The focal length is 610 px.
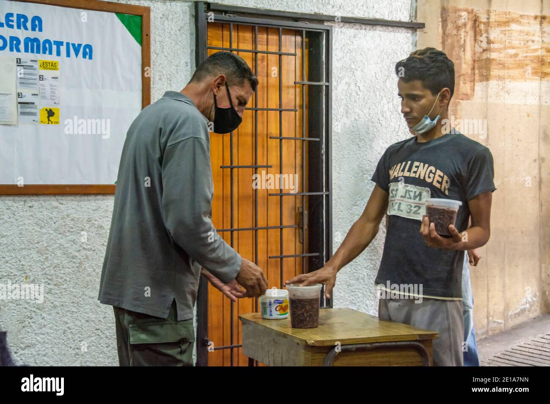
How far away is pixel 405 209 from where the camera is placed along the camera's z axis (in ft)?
9.55

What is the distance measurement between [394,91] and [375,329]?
2844 millimetres

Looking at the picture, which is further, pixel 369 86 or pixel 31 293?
pixel 369 86

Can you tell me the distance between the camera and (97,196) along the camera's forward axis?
3.93m

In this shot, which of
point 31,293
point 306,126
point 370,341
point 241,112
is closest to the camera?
point 370,341

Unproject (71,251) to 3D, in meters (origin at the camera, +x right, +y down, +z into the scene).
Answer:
(-1.29, 0.31, 3.85)

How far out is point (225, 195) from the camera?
4.41 m

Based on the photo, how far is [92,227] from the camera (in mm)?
3902

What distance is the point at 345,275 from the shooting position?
4777 millimetres

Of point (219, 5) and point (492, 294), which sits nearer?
point (219, 5)

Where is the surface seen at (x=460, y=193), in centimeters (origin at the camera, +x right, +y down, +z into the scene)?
(85, -4, 280)

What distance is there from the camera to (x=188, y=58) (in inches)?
163

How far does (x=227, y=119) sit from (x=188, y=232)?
725 mm

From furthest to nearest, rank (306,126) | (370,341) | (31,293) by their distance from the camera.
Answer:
(306,126) > (31,293) > (370,341)

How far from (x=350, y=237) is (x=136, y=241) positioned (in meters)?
1.23

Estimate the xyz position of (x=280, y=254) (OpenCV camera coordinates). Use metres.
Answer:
(0.04, 0.40, 4.65)

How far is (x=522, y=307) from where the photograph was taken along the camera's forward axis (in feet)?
19.0

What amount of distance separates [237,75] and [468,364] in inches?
99.8

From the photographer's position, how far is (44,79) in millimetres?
3727

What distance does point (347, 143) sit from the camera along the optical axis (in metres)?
4.76

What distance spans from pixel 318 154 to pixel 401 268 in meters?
1.94

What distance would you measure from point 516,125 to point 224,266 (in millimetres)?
4134

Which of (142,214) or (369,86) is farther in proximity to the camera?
(369,86)
